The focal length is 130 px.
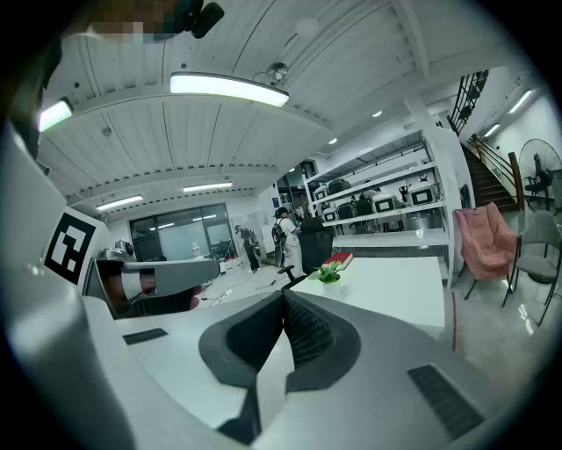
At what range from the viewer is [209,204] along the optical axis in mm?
4330

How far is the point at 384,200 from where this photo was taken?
1388mm

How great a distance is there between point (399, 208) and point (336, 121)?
199.6 cm

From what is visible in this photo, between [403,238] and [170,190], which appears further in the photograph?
[170,190]

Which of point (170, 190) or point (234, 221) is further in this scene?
point (234, 221)

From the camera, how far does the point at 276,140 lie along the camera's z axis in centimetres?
240.5

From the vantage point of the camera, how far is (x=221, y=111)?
1.367 m

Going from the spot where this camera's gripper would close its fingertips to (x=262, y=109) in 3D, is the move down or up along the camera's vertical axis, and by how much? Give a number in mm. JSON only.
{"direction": "up", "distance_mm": 1558}

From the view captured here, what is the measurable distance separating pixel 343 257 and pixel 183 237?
474.7cm

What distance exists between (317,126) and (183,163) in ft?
8.823

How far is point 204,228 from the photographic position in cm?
417.9

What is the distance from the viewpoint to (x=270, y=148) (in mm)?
2639

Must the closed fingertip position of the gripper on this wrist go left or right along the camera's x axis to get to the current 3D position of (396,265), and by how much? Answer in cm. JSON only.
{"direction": "right", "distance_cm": 71.3}

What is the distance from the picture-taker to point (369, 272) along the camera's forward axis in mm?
736

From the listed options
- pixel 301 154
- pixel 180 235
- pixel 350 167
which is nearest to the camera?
pixel 350 167

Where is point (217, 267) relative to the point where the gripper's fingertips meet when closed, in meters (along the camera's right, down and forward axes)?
(-0.064, -0.008, 0.023)

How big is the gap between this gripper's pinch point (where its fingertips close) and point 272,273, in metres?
3.347

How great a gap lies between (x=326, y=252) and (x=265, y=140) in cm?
233.0

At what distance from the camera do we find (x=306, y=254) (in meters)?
1.624

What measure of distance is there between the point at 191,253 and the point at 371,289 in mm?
4878

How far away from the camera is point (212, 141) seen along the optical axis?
6.297 ft

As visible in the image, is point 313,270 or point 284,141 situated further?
point 284,141

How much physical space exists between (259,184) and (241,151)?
7.459ft

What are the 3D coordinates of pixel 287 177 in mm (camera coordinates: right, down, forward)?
(178, -2397, 6393)

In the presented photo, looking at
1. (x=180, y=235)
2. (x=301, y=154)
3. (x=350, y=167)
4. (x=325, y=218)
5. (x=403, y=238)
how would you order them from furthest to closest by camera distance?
1. (x=180, y=235)
2. (x=301, y=154)
3. (x=325, y=218)
4. (x=350, y=167)
5. (x=403, y=238)

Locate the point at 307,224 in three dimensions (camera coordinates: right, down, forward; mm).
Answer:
(290, -15, 1596)

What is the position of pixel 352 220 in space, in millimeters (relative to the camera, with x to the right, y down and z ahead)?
(1006, -83, 1814)
